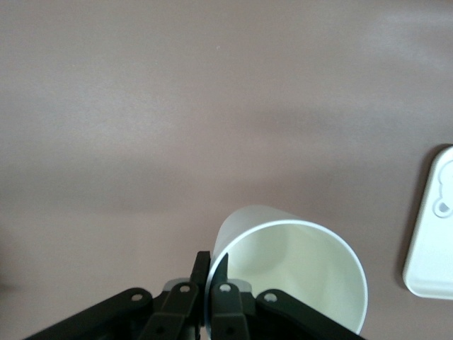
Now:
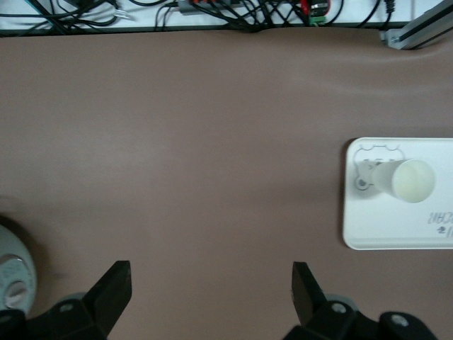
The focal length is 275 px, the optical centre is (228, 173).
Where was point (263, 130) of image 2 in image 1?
[320, 117]
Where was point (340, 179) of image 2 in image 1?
[414, 198]
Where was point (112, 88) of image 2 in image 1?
[100, 22]
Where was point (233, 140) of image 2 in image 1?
[275, 126]
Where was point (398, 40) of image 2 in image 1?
out of view
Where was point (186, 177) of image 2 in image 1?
[199, 172]
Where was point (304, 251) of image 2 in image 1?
hidden
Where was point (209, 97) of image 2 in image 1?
[247, 55]
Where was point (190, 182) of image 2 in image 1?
[204, 179]
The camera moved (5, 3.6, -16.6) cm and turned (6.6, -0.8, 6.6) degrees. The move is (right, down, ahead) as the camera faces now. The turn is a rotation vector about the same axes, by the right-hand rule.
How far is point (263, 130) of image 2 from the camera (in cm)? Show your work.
Match in image 1: (320, 117)
Lens distortion: small
Corrected for the turn = (320, 117) rotated by (-6.6, 0.8, -6.6) degrees = (317, 139)
Disparity in x = 317 - 263 = 54 px
Pixels from centre = 317 - 228 = 89 px
Depth = (focal length * move right - pixels from centre * move ahead) / disparity = (275 * 5 - 89 * (-16.6)) / 54 = (1375 - (-1477.4)) / 54 = 2852.4 / 54 = 52.8 cm
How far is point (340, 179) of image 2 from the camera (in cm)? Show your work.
Match in image 1: (414, 198)
Lens distortion: small
Corrected for the turn = (414, 198) rotated by (-6.6, 0.8, -6.6) degrees = (426, 208)
Disparity in x = 426 - 340 = 86 px
Pixels from centre = 426 - 228 = 198 px
Depth = (focal length * move right - pixels from centre * move ahead) / disparity = (275 * 5 - 198 * (-16.6)) / 86 = (1375 - (-3286.8)) / 86 = 4661.8 / 86 = 54.2 cm
